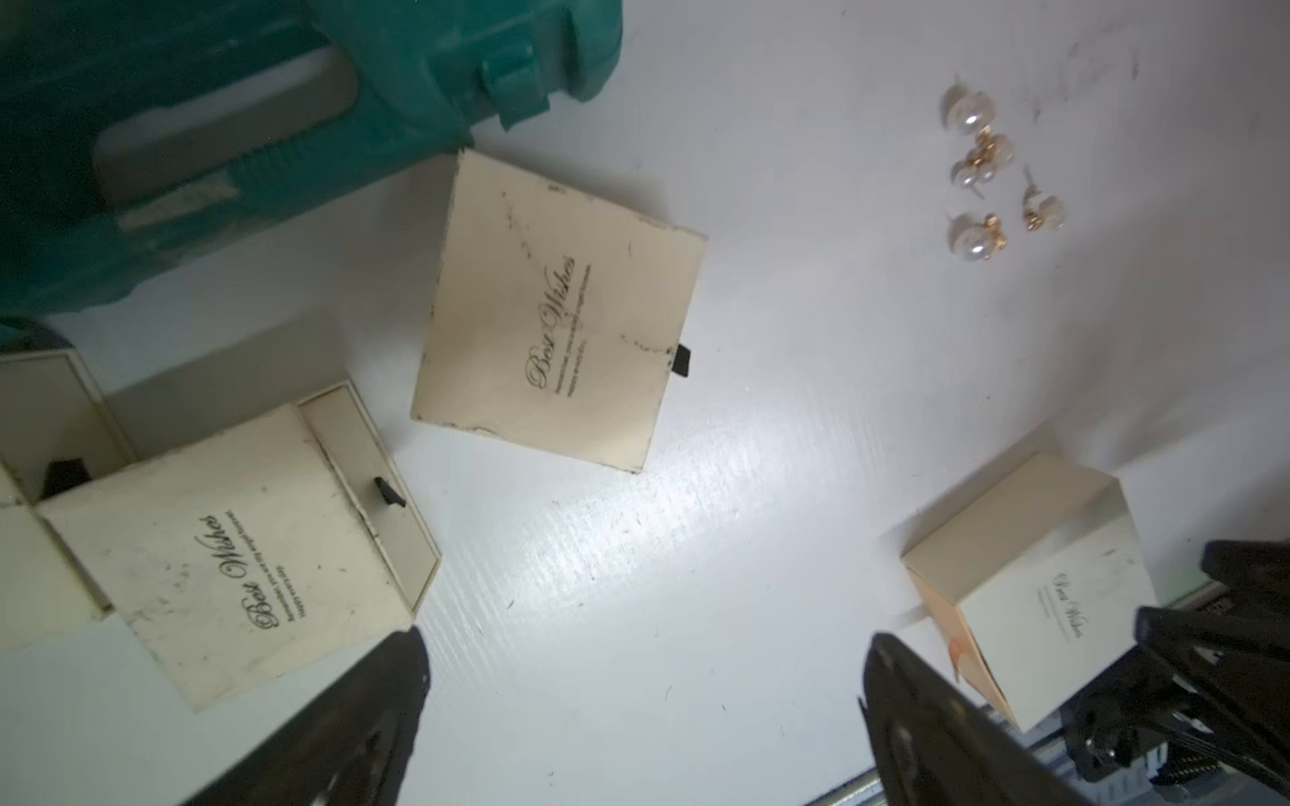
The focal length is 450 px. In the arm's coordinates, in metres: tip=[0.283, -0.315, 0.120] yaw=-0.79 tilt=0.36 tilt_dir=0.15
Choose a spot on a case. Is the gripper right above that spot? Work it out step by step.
Case: pixel (559, 314)
Where the gripper would land: (591, 485)
Error right in the picture ≈ -0.012 m
Error up in the picture ≈ 0.066 m
Picture right, in the arm's axes = (cos(yaw), sin(yaw)) = (cos(-0.79), sin(-0.79)) = (0.704, -0.710)
Picture up, in the arm's axes = (-sin(yaw), cos(yaw)) = (0.710, 0.704)
Move = error right · picture right + error up · picture up = -0.012 · (0.704, -0.710) + 0.066 · (0.710, 0.704) = (0.038, 0.055) m
New position = tip + move = (0.283, -0.315) + (0.038, 0.055) = (0.321, -0.260) m
Length of the move = √(0.038² + 0.055²) = 0.067 m
Lined up (within 0.02 m)? 0.067 ≥ 0.02, so no
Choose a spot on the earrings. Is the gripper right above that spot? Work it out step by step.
Earrings: pixel (979, 176)
Where the gripper would land: (591, 485)
Error right in the picture ≈ 0.158 m
Error up in the picture ≈ 0.117 m
Picture right, in the arm's axes = (cos(yaw), sin(yaw)) = (cos(-0.79), sin(-0.79)) = (0.704, -0.710)
Picture up, in the arm's axes = (-sin(yaw), cos(yaw)) = (0.710, 0.704)
Move = error right · picture right + error up · picture up = 0.158 · (0.704, -0.710) + 0.117 · (0.710, 0.704) = (0.194, -0.030) m
New position = tip + move = (0.283, -0.315) + (0.194, -0.030) = (0.477, -0.345) m
Length of the move = √(0.194² + (-0.030)²) = 0.196 m
Lined up (within 0.02 m)? 0.196 ≥ 0.02, so no
